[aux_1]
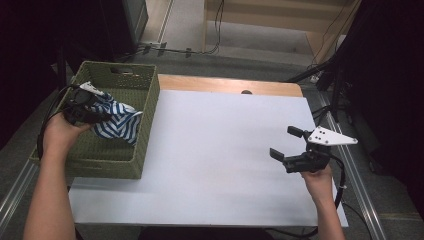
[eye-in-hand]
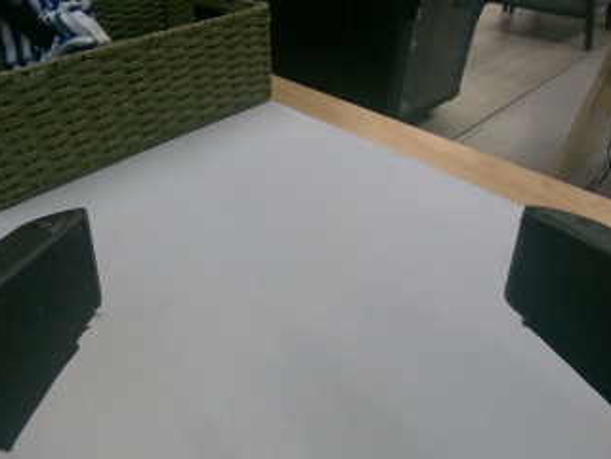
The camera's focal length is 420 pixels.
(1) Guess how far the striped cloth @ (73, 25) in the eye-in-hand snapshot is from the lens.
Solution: about 41.5 centimetres
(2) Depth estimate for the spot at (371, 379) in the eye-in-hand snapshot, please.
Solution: about 26.1 centimetres
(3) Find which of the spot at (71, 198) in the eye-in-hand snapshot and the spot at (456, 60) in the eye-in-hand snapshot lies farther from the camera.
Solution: the spot at (456, 60) in the eye-in-hand snapshot
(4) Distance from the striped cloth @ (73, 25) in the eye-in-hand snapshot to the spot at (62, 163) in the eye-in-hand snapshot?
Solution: about 14.9 centimetres
